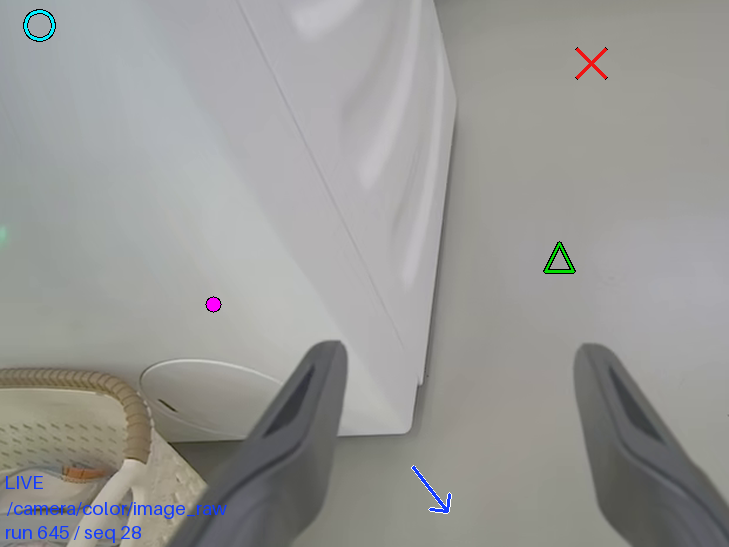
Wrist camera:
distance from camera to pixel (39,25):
209 mm
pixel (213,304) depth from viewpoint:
311 mm
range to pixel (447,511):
376 mm
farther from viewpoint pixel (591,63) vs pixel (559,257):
pixel (591,63)
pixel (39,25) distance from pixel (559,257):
405 mm
